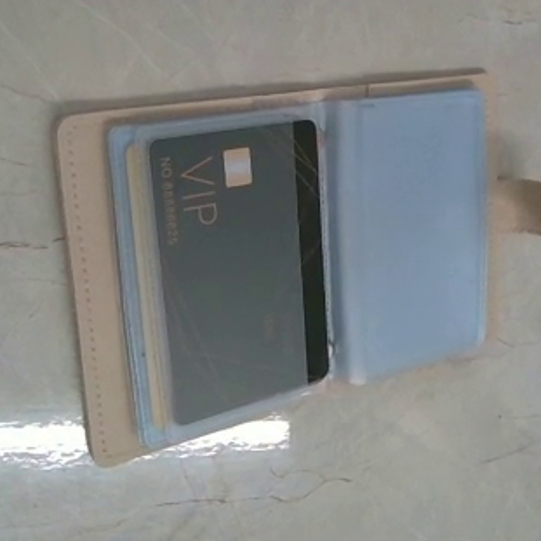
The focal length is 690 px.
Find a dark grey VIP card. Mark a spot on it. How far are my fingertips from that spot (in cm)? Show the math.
Where the fingertips would meet: pixel (272, 432), depth ≈ 9.3 cm
Dark grey VIP card: pixel (235, 193), depth ≈ 20.1 cm
Forward = object depth - fingertip depth = 20.1 - 9.3 = 10.8 cm
Right of the fingertips ≈ -1.0 cm
Down from the fingertips ≈ -2.9 cm
Distance = √(forward² + right² + down²) = √(10.8² + (-1.0)² + (-2.9)²) = 11.2 cm
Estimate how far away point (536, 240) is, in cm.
28.0
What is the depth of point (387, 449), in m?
0.257
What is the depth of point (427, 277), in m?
0.239
